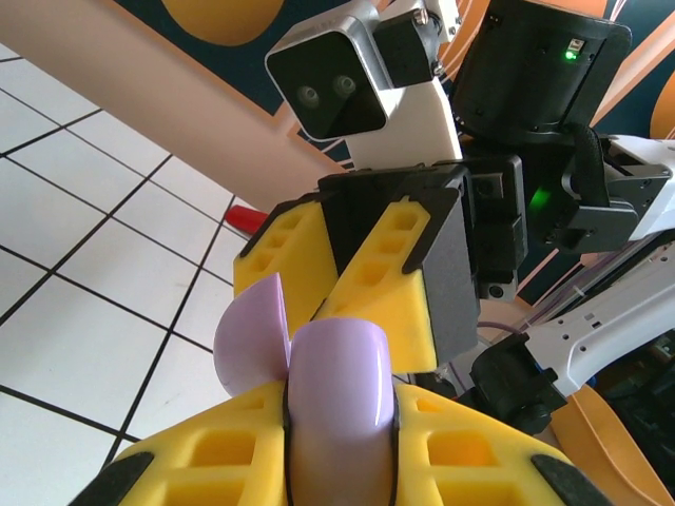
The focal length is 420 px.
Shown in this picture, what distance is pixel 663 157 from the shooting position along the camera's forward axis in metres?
0.268

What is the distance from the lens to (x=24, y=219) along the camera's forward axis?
1.113 ft

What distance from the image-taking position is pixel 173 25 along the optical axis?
0.549 meters

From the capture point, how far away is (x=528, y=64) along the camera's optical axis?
0.177 m

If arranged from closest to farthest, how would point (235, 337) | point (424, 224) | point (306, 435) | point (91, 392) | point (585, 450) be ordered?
1. point (306, 435)
2. point (235, 337)
3. point (424, 224)
4. point (91, 392)
5. point (585, 450)

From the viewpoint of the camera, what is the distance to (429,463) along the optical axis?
65mm

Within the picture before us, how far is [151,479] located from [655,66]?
0.733 meters

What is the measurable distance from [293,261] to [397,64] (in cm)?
8.1

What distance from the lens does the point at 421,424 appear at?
0.246 ft

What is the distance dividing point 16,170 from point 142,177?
0.132 m

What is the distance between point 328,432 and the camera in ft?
0.224

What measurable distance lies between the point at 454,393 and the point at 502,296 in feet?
1.473

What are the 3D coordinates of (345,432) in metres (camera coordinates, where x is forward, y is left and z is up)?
(0.068, -0.002, -0.029)

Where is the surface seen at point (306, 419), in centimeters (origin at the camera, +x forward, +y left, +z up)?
(7.1, 0.5, -2.8)

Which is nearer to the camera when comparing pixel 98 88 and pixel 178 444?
pixel 178 444

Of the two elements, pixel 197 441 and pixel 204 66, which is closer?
pixel 197 441

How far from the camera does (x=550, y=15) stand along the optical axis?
16.4 cm
